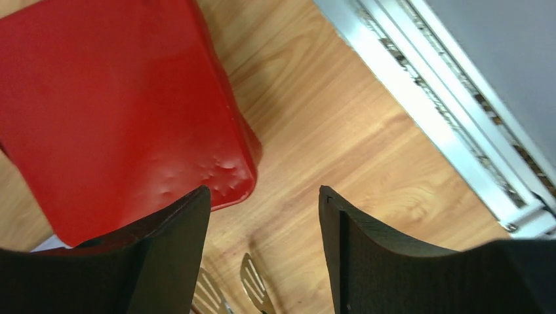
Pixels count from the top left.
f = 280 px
Question: Tell me how much more distant point 494,150 is than point 210,171. Use cm.
Answer: 6.6

Question: Tell me how much more distant point 301,233 is than point 213,36. Use cm.
Answer: 5.6

Question: Which is the more distant of point 516,99 and point 109,57?
Answer: point 516,99

Question: how about point 423,151, is it farther than 11 cm from the camera
Answer: Yes

